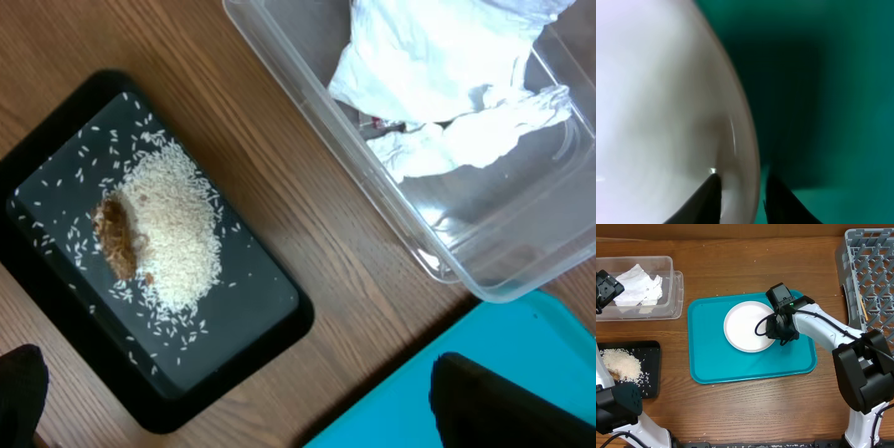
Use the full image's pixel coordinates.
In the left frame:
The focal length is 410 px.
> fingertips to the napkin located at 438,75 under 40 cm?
Yes.
